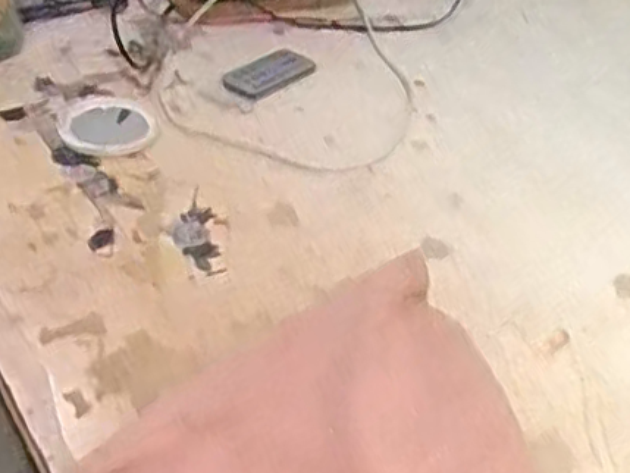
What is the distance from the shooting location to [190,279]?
19.98 inches

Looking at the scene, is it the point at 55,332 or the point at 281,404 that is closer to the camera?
the point at 281,404

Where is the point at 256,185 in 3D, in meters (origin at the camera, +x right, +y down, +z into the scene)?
(-0.042, -0.036, 0.593)

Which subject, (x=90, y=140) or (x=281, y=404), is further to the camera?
(x=90, y=140)

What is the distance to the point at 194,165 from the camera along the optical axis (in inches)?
23.45

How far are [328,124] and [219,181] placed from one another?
0.378ft

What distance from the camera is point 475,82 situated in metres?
0.741

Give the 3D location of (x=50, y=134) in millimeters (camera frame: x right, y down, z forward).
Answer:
(-196, -76, 610)

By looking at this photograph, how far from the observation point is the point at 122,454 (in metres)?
0.384

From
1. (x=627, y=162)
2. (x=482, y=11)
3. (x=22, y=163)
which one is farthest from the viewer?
(x=482, y=11)

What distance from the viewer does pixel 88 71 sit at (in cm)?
70.2

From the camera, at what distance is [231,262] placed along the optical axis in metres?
0.523

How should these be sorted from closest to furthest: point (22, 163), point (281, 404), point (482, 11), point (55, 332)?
1. point (281, 404)
2. point (55, 332)
3. point (22, 163)
4. point (482, 11)

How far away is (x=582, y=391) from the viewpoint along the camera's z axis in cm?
46.9

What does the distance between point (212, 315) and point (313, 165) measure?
0.561 feet

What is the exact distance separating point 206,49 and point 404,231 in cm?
28.2

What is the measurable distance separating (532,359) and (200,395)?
0.641 ft

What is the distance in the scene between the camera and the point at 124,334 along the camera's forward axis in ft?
1.524

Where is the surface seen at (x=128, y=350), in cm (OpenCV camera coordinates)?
(-10.3, 6.3, 45.5)

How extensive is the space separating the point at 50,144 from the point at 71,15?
221 millimetres

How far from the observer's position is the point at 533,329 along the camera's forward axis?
502mm

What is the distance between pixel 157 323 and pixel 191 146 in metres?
0.188
